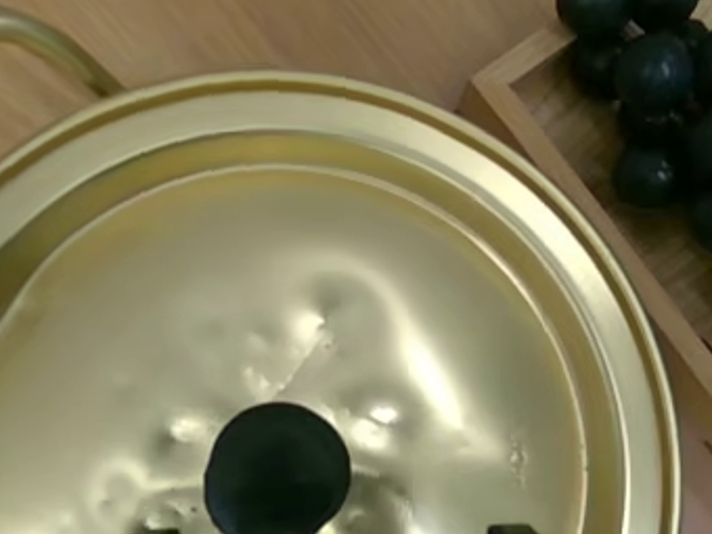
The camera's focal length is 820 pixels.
**The black knob is the goal: which vertical direction on screen gets the lid there?
A) up B) down**
B)

**Is the black knob over 1 centimeter across?
A) No B) Yes**
B)

